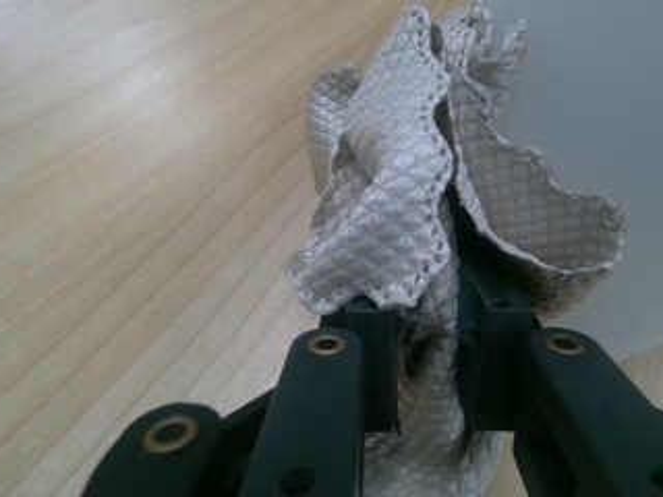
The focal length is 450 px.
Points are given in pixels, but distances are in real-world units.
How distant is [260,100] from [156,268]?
0.087 metres

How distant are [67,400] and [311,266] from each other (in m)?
0.087

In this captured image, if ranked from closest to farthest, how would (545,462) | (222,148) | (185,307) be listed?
(545,462) → (185,307) → (222,148)

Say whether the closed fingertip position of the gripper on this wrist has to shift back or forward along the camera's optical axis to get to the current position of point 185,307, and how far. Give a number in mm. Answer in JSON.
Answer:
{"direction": "forward", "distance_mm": 29}

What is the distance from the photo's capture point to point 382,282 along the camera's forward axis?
0.078m

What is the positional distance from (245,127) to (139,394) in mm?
108

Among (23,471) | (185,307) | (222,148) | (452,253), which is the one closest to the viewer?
(452,253)

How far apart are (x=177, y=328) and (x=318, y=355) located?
0.265 feet

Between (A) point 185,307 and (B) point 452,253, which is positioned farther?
(A) point 185,307

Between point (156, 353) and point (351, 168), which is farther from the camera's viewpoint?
point (156, 353)

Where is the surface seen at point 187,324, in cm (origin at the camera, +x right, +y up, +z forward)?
(-4.3, -2.3, 13.8)

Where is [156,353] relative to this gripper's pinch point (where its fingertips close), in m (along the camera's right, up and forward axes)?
(-0.070, -0.022, 0.021)

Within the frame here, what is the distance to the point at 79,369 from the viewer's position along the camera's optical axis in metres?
0.130

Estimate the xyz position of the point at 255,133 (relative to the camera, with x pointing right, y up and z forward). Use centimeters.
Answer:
(-3.0, 4.6, 18.4)

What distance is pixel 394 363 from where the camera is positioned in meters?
0.079

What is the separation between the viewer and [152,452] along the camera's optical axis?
5.6 cm

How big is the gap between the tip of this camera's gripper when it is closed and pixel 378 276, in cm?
3.6

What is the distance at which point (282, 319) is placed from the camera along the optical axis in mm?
140

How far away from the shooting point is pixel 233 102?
0.193 metres

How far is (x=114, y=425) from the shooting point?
12.2 cm

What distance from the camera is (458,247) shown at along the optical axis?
8.7 centimetres

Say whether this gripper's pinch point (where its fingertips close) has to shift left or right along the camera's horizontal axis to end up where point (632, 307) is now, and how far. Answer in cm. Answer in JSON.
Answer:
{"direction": "right", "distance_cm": 8.2}

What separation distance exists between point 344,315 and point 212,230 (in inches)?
3.42

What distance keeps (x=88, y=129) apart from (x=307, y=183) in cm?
8.8

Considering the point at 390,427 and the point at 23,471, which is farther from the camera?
the point at 23,471

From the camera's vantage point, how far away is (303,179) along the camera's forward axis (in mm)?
171

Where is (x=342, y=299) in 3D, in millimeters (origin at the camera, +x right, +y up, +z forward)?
(2, -9, 83)
